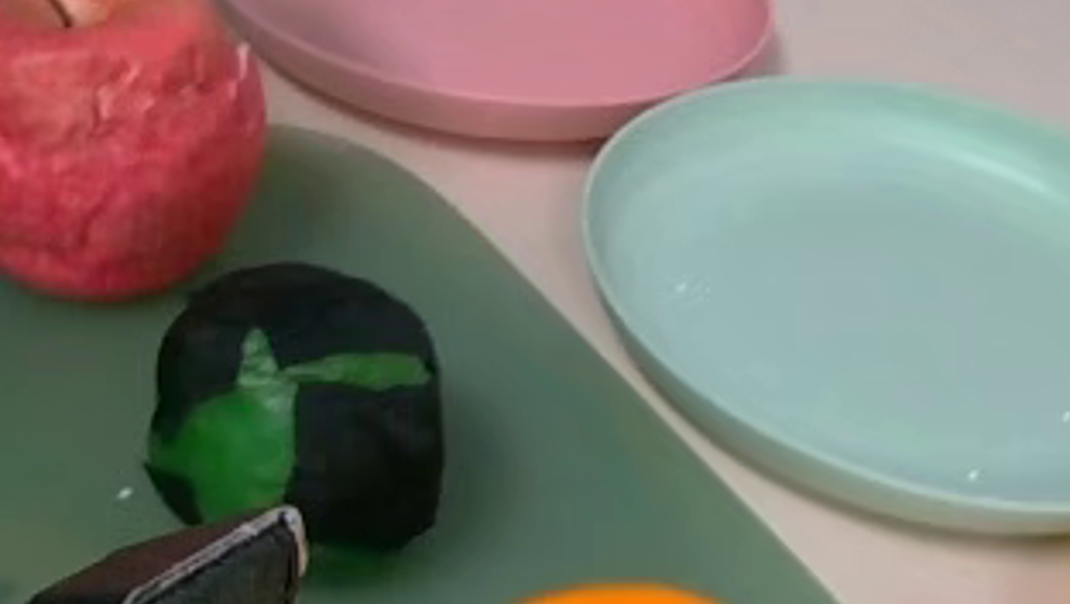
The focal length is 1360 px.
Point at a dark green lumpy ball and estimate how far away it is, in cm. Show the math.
Pixel: (300, 379)
Edges: (158, 389), (441, 421)
Size in pixels = sqrt((441 - 158)^2 + (421 - 389)^2) = 285 px
Real size: about 5.2 cm
Distance from the camera = focal length * real size / size in pixels = 1360 * 5.2 / 285 = 24.8 cm
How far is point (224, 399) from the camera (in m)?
0.24
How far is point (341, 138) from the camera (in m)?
0.40
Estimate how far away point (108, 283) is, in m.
0.31
